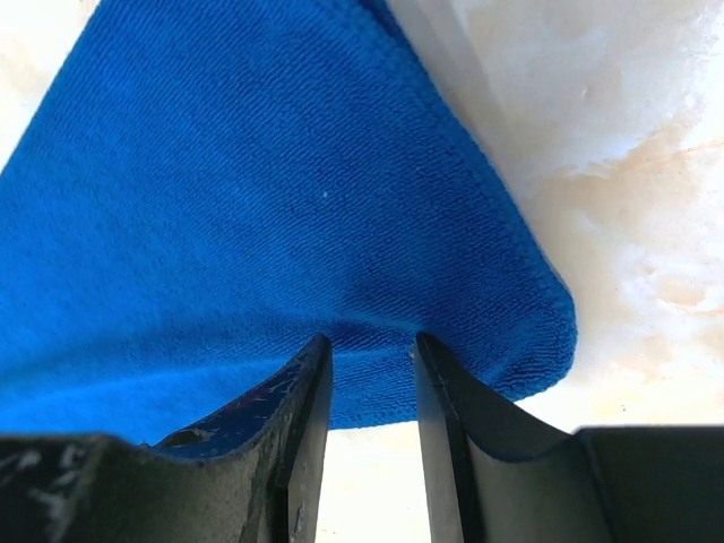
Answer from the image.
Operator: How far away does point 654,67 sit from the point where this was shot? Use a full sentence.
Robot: The z-distance from the camera to point 654,67 is 9.1cm.
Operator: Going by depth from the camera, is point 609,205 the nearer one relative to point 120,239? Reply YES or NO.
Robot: YES
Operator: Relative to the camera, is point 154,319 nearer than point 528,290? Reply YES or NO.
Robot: NO
